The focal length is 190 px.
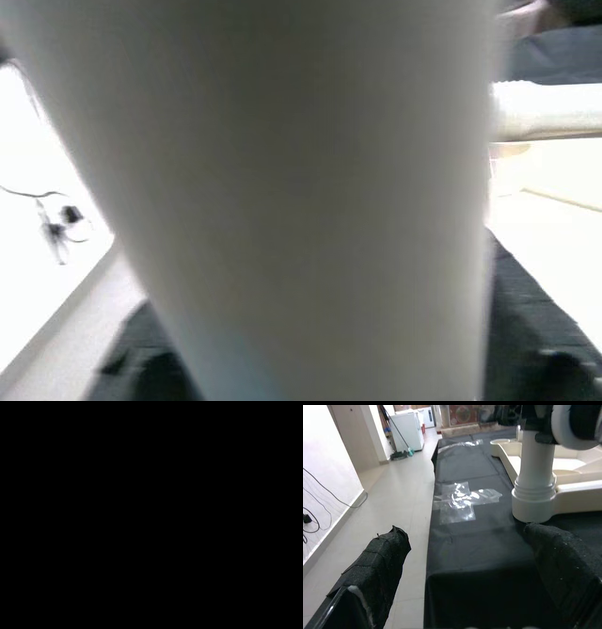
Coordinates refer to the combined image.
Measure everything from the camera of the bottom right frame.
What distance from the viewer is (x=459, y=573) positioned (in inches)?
8.30

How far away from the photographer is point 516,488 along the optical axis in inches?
10.11

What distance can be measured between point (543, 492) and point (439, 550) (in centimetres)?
15.0

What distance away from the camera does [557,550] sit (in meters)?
0.08

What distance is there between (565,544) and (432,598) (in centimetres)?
17.5

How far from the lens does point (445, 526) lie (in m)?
0.29

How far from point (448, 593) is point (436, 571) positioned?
0.03 metres

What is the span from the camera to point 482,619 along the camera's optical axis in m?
0.23

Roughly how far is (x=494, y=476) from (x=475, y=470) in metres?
0.06

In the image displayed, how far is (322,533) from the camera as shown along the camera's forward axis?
4.675 ft

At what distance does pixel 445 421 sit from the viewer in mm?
1203

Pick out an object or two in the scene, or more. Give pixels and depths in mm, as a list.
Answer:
- corner socket (532, 504): 246 mm

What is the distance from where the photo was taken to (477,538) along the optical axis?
256mm

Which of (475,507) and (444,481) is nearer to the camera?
(475,507)

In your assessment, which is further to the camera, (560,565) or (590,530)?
(590,530)

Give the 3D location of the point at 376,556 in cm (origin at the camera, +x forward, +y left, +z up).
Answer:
(7.3, 3.0, -1.4)

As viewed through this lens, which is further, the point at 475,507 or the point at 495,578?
the point at 475,507

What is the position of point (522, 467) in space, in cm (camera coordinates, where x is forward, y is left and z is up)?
(24.1, -8.5, 6.6)
